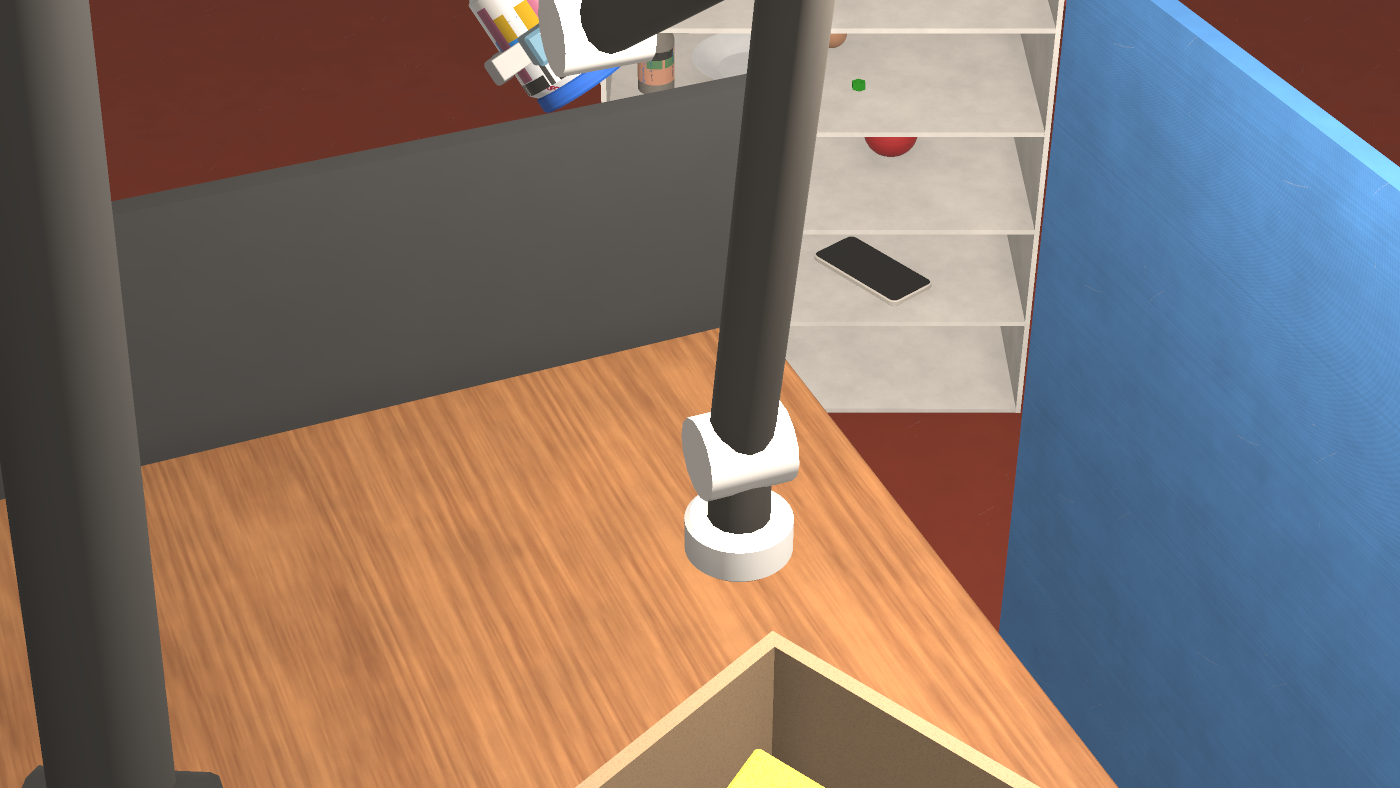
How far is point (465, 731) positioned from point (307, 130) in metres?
2.185

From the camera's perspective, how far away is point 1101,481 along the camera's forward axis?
6.528 feet

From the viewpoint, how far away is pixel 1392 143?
3480 millimetres

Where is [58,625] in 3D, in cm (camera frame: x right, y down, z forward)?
(-32.8, 11.8, 112.0)

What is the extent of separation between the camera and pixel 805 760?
141.1cm

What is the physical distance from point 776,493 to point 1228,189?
0.422 meters

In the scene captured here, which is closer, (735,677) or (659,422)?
(735,677)

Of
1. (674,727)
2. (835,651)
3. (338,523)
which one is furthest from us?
(338,523)

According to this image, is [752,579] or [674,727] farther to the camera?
[752,579]

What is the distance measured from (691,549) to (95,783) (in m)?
0.556

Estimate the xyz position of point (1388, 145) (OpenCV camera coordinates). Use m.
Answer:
(1.091, -0.394, 3.475)

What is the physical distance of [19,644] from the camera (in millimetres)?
1555

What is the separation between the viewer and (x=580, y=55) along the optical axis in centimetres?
151.1

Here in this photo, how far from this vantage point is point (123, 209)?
159.6 centimetres

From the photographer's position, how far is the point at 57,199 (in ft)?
3.370

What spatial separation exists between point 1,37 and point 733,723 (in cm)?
63.1

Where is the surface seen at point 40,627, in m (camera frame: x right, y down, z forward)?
(-0.339, 0.120, 1.126)

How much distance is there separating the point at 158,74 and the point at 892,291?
1.467 meters

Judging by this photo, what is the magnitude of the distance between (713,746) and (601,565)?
283mm

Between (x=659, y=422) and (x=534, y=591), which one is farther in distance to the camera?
(x=659, y=422)

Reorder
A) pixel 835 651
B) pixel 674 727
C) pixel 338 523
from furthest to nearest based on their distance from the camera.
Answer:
pixel 338 523, pixel 835 651, pixel 674 727

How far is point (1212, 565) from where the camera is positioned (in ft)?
6.041

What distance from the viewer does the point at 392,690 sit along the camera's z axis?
151.7 centimetres
